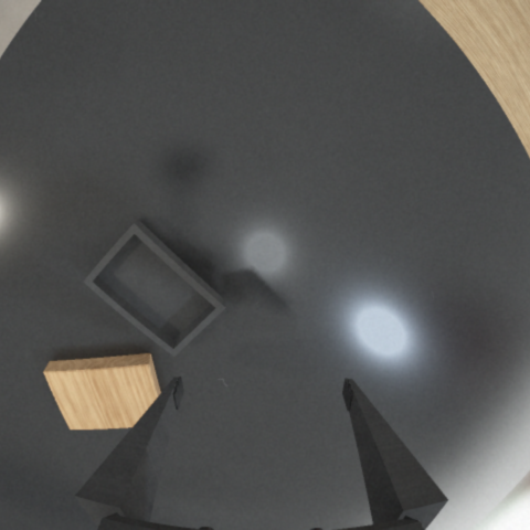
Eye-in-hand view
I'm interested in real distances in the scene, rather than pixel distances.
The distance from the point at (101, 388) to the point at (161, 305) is 75 mm.
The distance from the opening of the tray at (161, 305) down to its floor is 12 mm.
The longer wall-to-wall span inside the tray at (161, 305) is 65 mm.
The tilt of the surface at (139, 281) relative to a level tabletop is 0°.
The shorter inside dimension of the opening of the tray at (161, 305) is 39 mm.
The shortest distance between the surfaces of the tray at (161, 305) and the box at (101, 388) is 16 mm.
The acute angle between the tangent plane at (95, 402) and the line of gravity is 90°.
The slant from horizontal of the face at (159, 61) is 0°.
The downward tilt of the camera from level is 68°.
